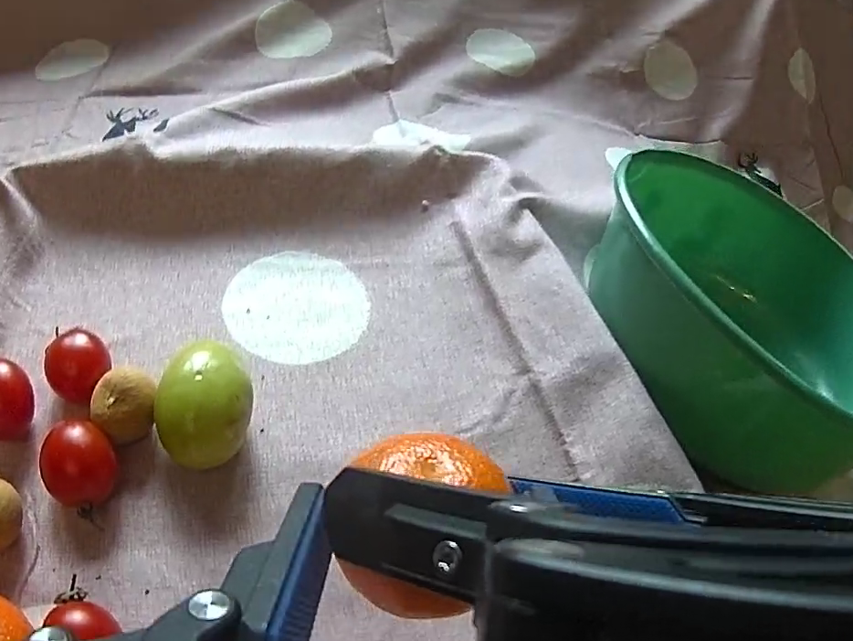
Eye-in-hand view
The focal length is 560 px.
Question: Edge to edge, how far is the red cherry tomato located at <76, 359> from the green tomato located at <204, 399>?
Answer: around 3.1 centimetres

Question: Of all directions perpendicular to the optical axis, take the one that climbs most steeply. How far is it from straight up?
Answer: around 44 deg

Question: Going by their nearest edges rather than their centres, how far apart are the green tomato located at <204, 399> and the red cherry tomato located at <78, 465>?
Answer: around 1.7 centimetres

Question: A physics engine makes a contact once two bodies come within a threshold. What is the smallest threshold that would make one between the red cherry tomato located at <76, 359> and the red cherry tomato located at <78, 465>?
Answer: around 1.9 centimetres

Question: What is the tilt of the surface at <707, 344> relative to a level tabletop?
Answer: around 80 deg

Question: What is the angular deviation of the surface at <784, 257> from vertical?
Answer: around 11 deg

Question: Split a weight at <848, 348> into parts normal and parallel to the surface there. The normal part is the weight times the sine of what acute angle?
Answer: around 17 deg

